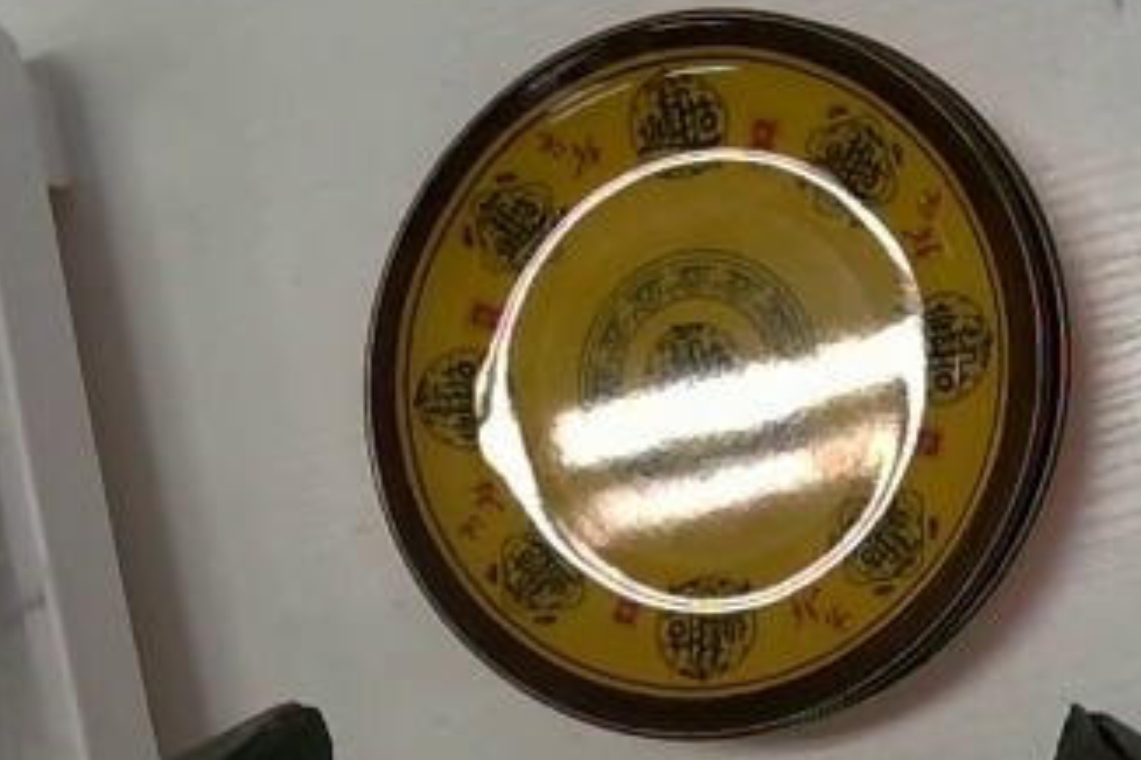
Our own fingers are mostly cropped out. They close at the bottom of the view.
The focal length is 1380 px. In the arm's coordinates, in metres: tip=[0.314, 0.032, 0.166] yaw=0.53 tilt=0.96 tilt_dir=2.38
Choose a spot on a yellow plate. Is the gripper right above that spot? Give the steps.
Yellow plate: pixel (722, 337)
Where the gripper would land: (987, 683)
Error right in the image ≈ -0.054 m
Error up in the image ≈ 0.074 m
Image right, in the arm's axes = (cos(yaw), sin(yaw)) = (cos(0.53), sin(0.53)) = (0.863, 0.506)
Image up, in the arm's axes = (-sin(yaw), cos(yaw)) = (-0.506, 0.863)
Move = error right * image right + error up * image up = -0.054 * (0.863, 0.506) + 0.074 * (-0.506, 0.863) = (-0.084, 0.037) m
Goal = tip + move = (0.314, 0.032) + (-0.084, 0.037) = (0.230, 0.069) m
Length of the move = sqrt((-0.084)^2 + 0.037^2) = 0.092 m
Lined up (within 0.02 m)? 0.092 >= 0.02, so no
